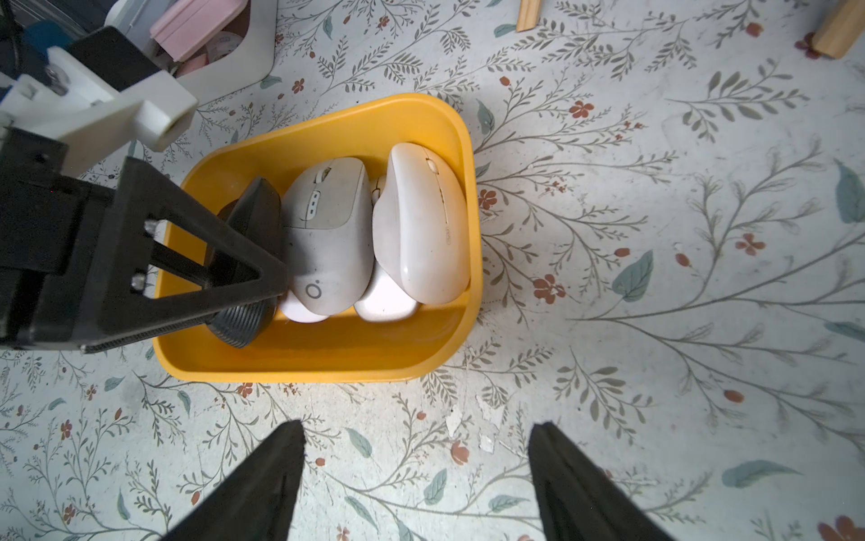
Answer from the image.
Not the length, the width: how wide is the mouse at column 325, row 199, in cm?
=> 5.7
